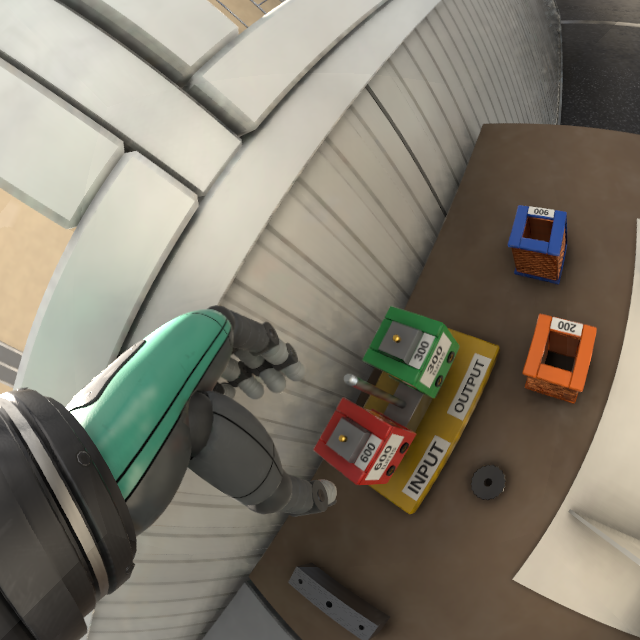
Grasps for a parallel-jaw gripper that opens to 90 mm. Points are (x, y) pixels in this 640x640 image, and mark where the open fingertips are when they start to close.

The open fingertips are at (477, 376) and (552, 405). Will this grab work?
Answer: No

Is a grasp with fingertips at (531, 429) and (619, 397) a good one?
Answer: No

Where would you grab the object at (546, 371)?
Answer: [[521, 350], [596, 371]]

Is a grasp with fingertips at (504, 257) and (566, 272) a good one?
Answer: Yes

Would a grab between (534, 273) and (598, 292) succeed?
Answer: No

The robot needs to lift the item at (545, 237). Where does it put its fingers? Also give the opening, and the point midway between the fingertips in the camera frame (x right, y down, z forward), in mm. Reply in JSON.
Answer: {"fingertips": [[506, 240], [574, 249]], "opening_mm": 84, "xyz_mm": [244, -83, 283]}

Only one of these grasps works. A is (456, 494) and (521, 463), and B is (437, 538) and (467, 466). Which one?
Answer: A

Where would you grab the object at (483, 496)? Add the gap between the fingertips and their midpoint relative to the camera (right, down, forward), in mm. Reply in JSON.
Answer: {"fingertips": [[480, 457], [498, 507]], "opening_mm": 56, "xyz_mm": [166, 159, 249]}

